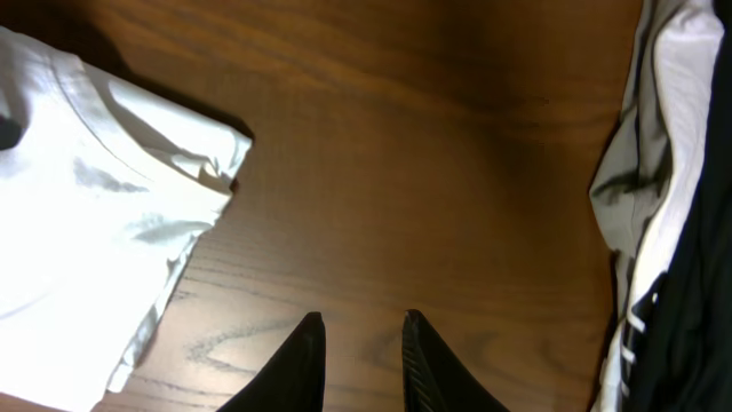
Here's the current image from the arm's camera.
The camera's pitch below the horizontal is 77°.
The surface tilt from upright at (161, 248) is 48°.
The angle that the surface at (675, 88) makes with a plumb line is 72°.
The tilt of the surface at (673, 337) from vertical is 83°.
